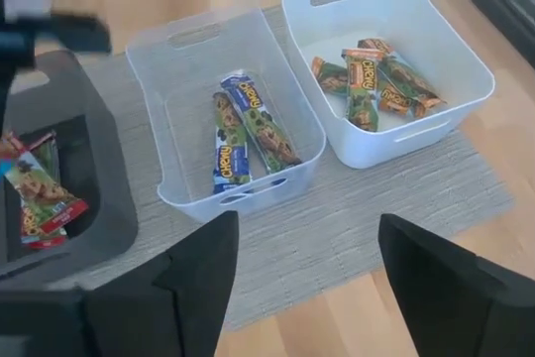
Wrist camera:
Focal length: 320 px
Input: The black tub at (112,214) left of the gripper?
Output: Yes.
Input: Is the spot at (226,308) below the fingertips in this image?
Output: Yes.
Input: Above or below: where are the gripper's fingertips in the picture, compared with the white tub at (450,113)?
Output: In the picture, the gripper's fingertips are below the white tub at (450,113).
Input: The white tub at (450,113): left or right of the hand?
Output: Right, I think.
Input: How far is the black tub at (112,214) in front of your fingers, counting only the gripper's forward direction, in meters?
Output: About 0.143 meters, forward only.
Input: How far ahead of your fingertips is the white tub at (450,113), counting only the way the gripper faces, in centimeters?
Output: About 17.3 centimeters.
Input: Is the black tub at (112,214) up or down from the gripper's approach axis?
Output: It's down.
